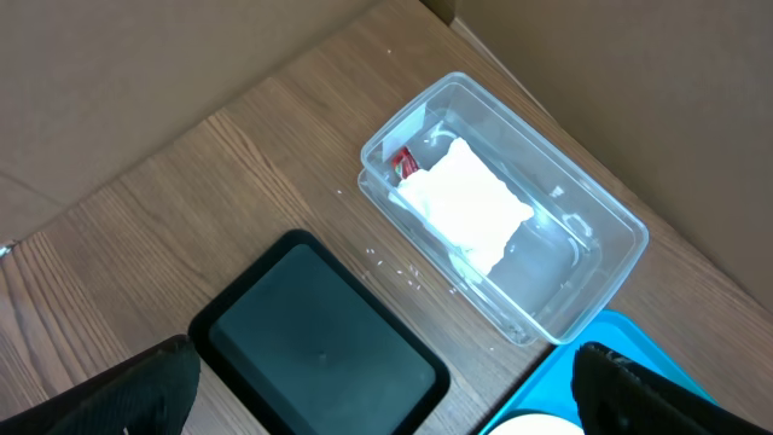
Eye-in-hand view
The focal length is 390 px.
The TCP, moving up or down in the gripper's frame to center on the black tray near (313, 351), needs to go 0.29m down.
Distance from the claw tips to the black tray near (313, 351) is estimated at 0.42m.
